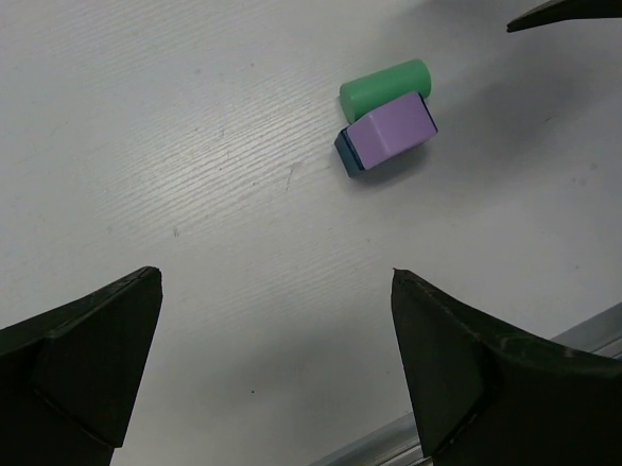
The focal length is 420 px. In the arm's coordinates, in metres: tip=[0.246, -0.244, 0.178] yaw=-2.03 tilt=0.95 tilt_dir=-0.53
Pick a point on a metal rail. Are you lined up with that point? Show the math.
Metal rail: at (592, 334)
Where the gripper would land if lowered straight down: (264, 266)
Gap right in the image ≈ 0.258 m
Gap up in the image ≈ -0.054 m
Image right, in the arm's axes = (cos(yaw), sin(yaw)) = (cos(-2.03), sin(-2.03)) = (-0.443, -0.896)
Image up, in the arm's axes = (-sin(yaw), cos(yaw)) = (0.896, -0.443)
Move = gap right · image right + gap up · image up = 0.258 · (-0.443, -0.896) + (-0.054) · (0.896, -0.443) = (-0.163, -0.207) m
Target = tip + move = (0.246, -0.244) + (-0.163, -0.207) = (0.083, -0.451) m
Distance to move = √((-0.163)² + (-0.207)²) = 0.263 m
Lined up (within 0.02 m)? 0.263 ≥ 0.02, so no
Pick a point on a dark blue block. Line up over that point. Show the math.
Dark blue block: at (347, 160)
Where the gripper would land if lowered straight down: (264, 266)
Gap right in the image ≈ 0.058 m
Gap up in the image ≈ 0.074 m
Image right, in the arm's axes = (cos(yaw), sin(yaw)) = (cos(-2.03), sin(-2.03)) = (-0.443, -0.896)
Image up, in the arm's axes = (-sin(yaw), cos(yaw)) = (0.896, -0.443)
Move = gap right · image right + gap up · image up = 0.058 · (-0.443, -0.896) + 0.074 · (0.896, -0.443) = (0.041, -0.085) m
Target = tip + move = (0.246, -0.244) + (0.041, -0.085) = (0.287, -0.329) m
Distance to move = √(0.041² + (-0.085)²) = 0.094 m
Already lined up (within 0.02 m)? 0.094 ≥ 0.02, so no
